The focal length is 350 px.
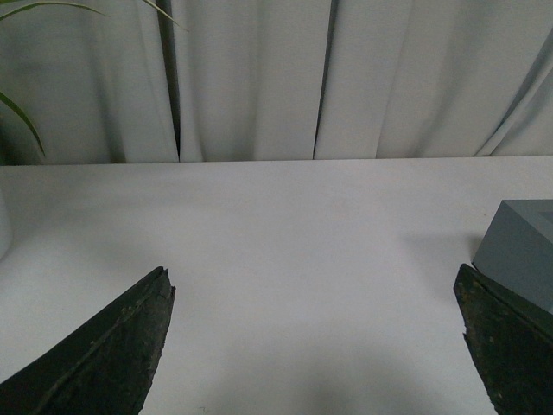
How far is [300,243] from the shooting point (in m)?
0.389

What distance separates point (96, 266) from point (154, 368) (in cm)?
29.7

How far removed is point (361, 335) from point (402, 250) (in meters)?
0.133

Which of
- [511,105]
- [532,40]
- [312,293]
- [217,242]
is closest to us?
[312,293]

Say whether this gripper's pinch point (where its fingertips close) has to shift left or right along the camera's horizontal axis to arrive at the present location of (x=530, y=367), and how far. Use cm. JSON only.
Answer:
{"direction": "right", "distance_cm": 4.5}

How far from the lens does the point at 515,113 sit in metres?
0.531

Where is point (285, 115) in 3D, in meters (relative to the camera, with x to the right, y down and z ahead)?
(0.014, -0.141, 0.503)

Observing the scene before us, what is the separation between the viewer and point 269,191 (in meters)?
0.480

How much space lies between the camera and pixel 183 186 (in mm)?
487

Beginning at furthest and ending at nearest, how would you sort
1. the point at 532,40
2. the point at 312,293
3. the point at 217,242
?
the point at 532,40 → the point at 217,242 → the point at 312,293

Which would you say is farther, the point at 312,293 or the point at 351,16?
the point at 351,16

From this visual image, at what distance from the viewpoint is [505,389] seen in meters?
0.077

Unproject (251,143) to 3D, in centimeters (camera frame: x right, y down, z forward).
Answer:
(-4.0, -10.9, 54.4)

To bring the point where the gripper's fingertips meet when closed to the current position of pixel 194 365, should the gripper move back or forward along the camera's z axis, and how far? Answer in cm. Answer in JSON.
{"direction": "forward", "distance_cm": 16.0}

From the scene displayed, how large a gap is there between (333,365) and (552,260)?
19.0 cm

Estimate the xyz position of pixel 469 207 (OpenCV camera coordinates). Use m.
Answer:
(0.263, -0.007, 0.465)

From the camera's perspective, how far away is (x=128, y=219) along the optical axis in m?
0.416

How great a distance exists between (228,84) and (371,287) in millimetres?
331

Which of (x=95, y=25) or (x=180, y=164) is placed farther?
(x=180, y=164)

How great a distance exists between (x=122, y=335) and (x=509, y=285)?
35.0 cm

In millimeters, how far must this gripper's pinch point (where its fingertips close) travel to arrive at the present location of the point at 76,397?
61

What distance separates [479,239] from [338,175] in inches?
8.25

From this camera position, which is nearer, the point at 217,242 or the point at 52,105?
the point at 217,242

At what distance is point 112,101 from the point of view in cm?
47.5

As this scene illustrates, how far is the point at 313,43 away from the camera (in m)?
0.439

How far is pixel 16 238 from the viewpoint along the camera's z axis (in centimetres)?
37.5

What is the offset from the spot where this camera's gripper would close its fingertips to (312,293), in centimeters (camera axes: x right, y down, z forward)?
(2.5, 5.5, 22.5)
